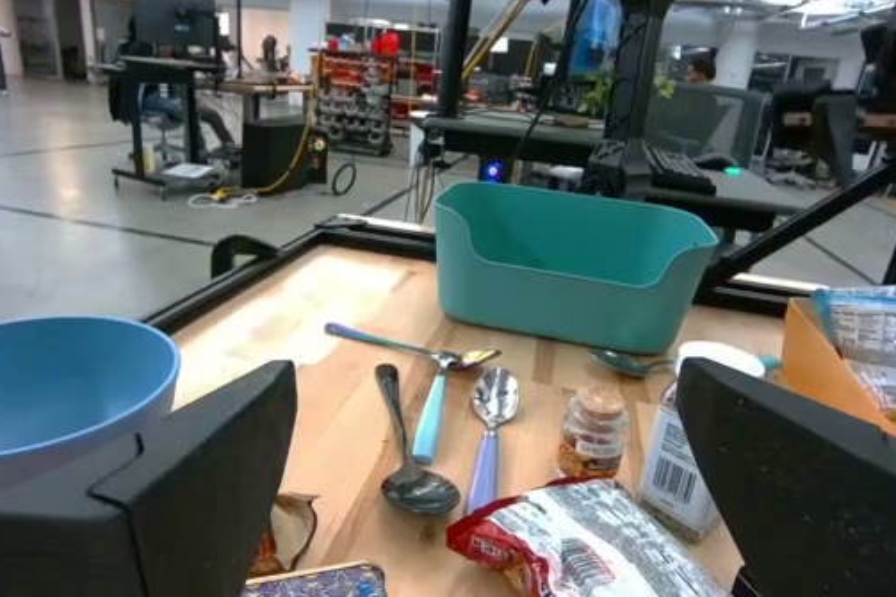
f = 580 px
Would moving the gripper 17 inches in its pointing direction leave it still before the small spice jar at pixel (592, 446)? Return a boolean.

False

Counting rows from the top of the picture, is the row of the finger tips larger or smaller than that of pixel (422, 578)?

Smaller

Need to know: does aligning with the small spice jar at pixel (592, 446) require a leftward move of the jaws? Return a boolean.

False

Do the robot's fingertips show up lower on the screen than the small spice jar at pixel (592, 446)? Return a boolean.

False

